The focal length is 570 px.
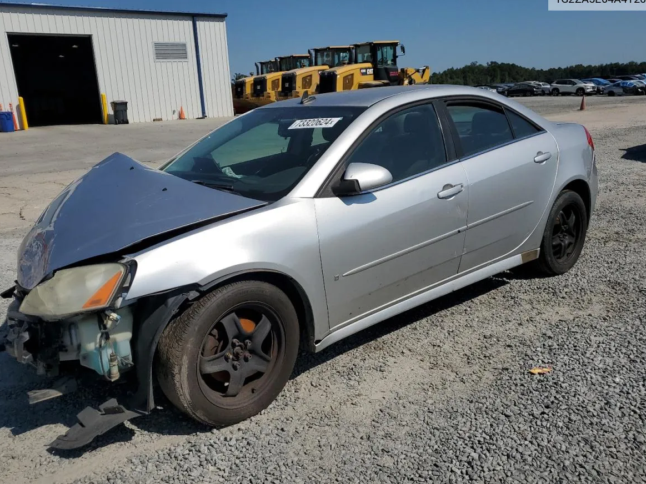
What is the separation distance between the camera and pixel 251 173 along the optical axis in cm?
348

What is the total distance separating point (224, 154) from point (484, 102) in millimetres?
1946

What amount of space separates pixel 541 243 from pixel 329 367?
2.07m

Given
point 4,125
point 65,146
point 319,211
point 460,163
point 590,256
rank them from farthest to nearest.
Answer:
1. point 4,125
2. point 65,146
3. point 590,256
4. point 460,163
5. point 319,211

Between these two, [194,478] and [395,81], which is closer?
[194,478]

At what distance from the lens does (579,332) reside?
3685mm

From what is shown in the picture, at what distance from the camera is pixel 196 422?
9.23ft

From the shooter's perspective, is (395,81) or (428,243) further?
(395,81)

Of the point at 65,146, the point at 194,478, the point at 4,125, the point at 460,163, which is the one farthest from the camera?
the point at 4,125

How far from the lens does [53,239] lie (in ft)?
9.48

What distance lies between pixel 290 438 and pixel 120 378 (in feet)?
2.90

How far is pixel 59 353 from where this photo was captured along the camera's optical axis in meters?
2.66

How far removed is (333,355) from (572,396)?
55.0 inches

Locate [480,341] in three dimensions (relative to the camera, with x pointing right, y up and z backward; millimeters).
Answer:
(1021, -646, -3659)

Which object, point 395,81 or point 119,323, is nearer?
point 119,323

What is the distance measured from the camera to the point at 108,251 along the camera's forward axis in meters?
2.59

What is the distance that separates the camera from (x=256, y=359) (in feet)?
9.38

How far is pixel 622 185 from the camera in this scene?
26.8 ft

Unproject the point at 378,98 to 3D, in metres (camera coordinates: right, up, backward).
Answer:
(0.36, 0.93, -3.67)

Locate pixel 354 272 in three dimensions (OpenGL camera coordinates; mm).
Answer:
(176, -168, -3149)

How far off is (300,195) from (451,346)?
1435mm

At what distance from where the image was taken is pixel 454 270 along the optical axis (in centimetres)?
375

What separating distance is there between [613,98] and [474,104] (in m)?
42.2
